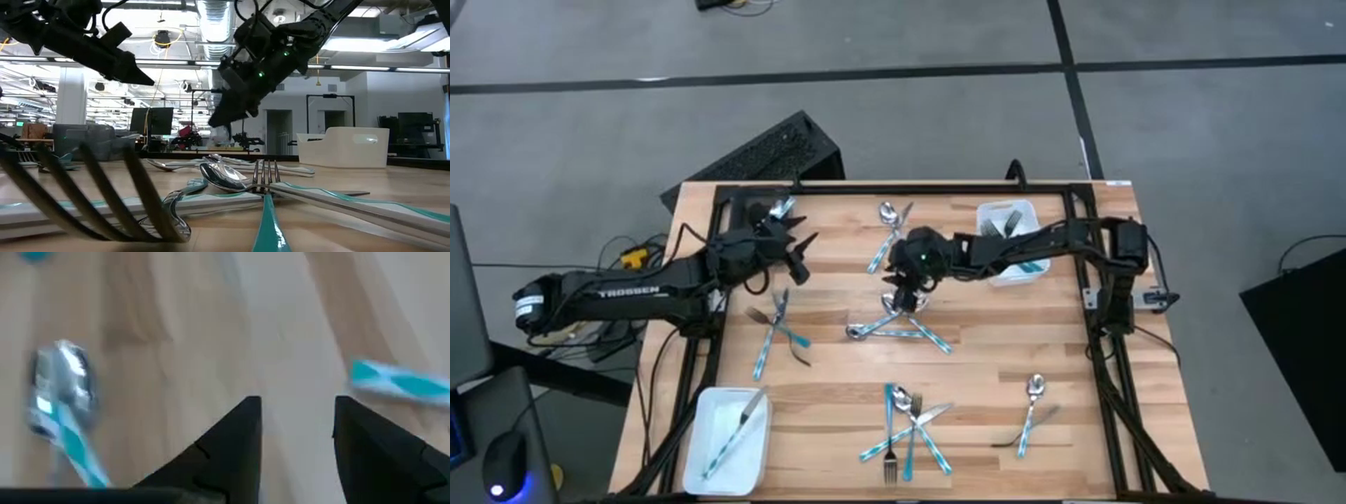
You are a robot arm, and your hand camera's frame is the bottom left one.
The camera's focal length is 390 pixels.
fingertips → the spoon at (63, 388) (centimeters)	13.8
